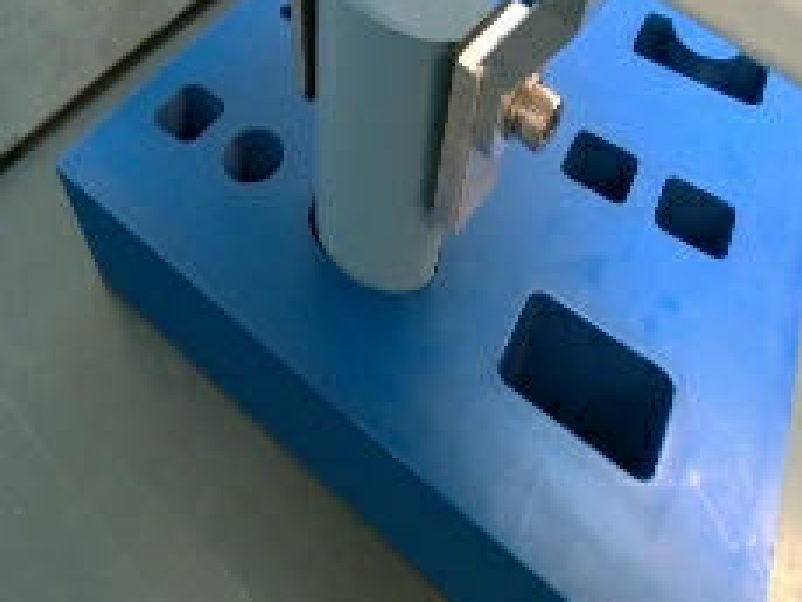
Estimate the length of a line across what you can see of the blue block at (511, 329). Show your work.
Real size ≈ 21.4 cm
Edge pixels: (151, 319), (795, 338)
Apparent size = sqrt((795 - 151)^2 + (338 - 319)^2) = 644 px
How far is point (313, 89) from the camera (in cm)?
15.2
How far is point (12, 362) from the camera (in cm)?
21.3
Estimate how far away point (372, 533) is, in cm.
17.9
